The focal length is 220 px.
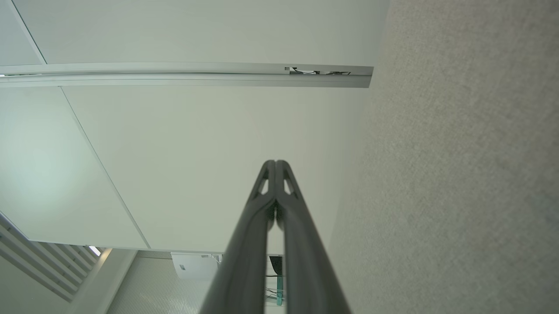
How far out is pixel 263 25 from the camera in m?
0.561

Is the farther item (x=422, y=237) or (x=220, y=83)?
(x=220, y=83)

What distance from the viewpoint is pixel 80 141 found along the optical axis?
0.801 metres

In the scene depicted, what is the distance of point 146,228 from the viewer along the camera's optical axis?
113.8cm

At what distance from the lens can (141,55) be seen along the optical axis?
0.618 m

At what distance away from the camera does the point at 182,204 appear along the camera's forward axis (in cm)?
100.7

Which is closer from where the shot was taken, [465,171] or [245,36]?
[465,171]

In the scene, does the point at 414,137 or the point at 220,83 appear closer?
the point at 414,137

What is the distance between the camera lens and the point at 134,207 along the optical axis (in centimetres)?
103.3

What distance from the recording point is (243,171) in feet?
2.859

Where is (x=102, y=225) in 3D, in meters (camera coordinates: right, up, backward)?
(-0.933, -0.379, -1.111)

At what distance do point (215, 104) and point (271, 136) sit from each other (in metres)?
0.218

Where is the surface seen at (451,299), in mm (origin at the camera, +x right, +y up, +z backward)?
(140, -118, -165)

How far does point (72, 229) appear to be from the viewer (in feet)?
3.747

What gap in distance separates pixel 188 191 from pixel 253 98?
544 mm

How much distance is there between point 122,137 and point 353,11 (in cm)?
86.4

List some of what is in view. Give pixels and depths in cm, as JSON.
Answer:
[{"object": "metal rail", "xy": [174, 73], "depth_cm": 65.2}]

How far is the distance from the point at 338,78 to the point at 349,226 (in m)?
0.433
